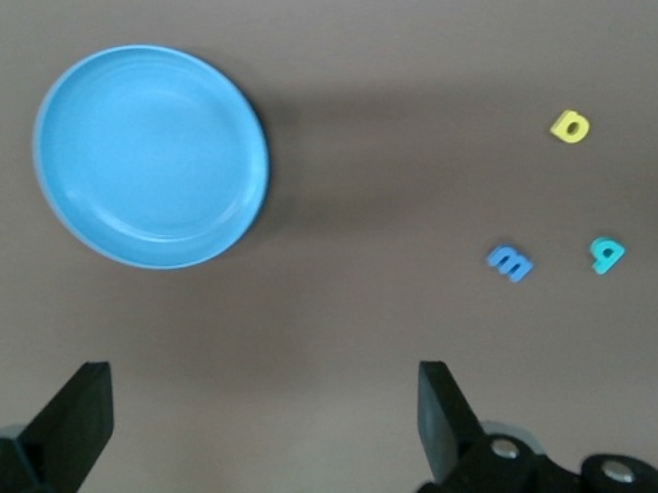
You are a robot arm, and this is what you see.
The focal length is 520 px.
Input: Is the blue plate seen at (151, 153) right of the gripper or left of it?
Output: left
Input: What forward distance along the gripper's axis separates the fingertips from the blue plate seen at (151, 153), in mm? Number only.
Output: 297
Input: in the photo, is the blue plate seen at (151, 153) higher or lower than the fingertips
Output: higher
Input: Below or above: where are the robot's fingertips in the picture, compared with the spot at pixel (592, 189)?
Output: below
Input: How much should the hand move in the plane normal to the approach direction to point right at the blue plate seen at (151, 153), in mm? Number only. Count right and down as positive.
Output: (-120, -56)
